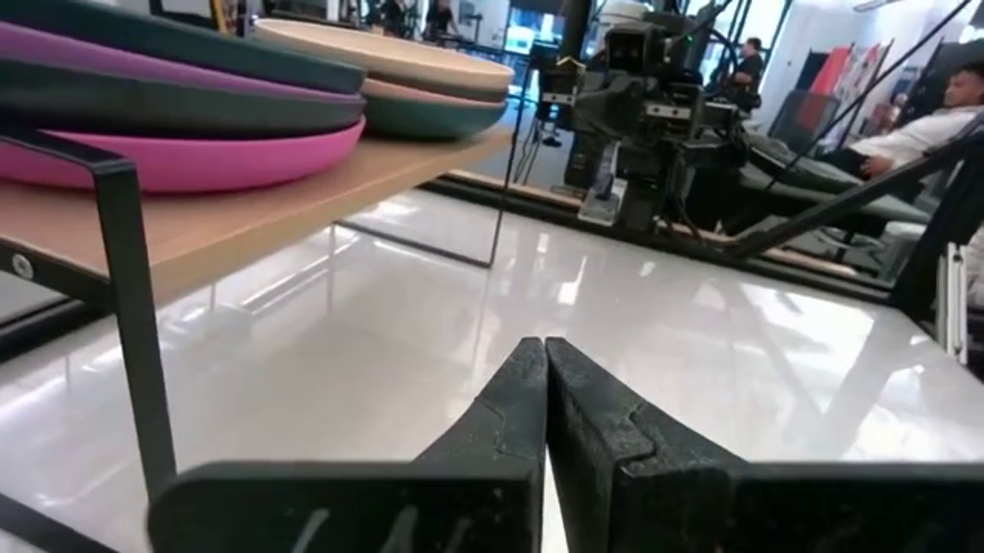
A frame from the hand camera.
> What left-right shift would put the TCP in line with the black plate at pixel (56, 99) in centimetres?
Left: 14.2 cm
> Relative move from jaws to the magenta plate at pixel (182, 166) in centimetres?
Left: 12.3 cm, then up: 3.4 cm, then forward: 8.3 cm
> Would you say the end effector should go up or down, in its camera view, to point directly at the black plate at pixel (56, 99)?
Up
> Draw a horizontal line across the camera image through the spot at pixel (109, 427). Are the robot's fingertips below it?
No
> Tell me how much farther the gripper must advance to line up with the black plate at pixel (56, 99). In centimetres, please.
6.0 cm
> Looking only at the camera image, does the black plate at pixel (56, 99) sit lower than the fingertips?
No
